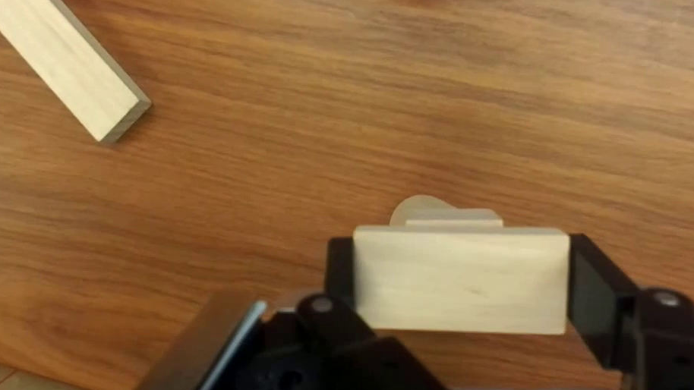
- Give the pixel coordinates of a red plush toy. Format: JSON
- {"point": null}
- Distance of the bar at (462, 281) from the lens in cm? Format: JSON
- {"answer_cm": 16.2}
